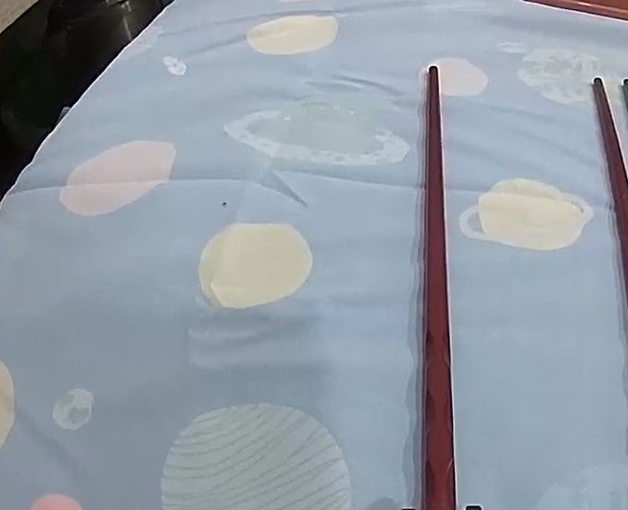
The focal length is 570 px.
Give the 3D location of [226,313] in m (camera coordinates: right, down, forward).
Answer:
(-0.026, 0.016, 0.165)

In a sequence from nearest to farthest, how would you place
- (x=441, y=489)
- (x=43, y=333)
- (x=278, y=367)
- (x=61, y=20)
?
(x=441, y=489), (x=278, y=367), (x=43, y=333), (x=61, y=20)

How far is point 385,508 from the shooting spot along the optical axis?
12.1 centimetres

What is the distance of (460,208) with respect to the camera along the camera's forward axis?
182mm

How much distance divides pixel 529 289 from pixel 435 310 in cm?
2.9

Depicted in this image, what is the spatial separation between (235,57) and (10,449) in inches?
7.79

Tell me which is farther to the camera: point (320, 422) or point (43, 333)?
point (43, 333)

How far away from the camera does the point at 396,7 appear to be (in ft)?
0.954

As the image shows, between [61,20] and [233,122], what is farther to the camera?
[61,20]

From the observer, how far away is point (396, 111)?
0.728 feet

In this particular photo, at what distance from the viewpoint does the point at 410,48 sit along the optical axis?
0.841 feet

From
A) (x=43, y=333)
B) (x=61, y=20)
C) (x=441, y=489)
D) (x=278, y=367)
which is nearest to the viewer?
(x=441, y=489)

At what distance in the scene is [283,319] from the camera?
6.32 inches

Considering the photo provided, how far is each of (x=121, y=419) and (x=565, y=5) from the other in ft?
1.004

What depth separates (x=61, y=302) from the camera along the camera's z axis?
0.179 meters

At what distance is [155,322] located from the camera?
0.548 ft

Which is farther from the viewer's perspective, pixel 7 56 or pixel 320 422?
pixel 7 56

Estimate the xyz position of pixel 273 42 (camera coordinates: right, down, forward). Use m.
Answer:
(-0.024, -0.107, 0.274)

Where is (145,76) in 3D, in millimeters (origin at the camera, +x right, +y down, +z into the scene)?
(-86, -91, 270)

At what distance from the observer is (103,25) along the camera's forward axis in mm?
546

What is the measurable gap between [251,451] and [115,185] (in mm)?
126

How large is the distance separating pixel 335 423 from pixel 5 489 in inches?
3.89

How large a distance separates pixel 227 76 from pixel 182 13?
3.96 inches
